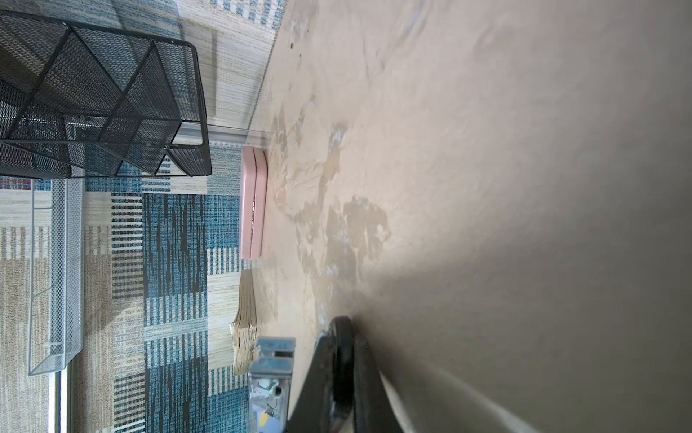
- From where this photo was taken, how far away is the point at 461,157?
- 0.064 metres
- Tell me which of the point at 312,205 and the point at 461,103 is more distant from the lens.
- The point at 312,205
- Between the point at 511,113 and the point at 441,184, what's the distance?
- 0.023 metres
- the camera and the point at 441,184 more than 0.028 metres apart? Reply YES or NO.
- YES
- How far does the camera sit from the point at 481,404?
- 0.060 metres
- How far away from the viewer does the point at 454,256 sit?
- 0.067 metres
- Length of the straight line joining the point at 481,404 and the point at 461,157?
- 0.058 metres
- From where this photo was taken, how far away is the point at 511,113?
- 0.053 metres
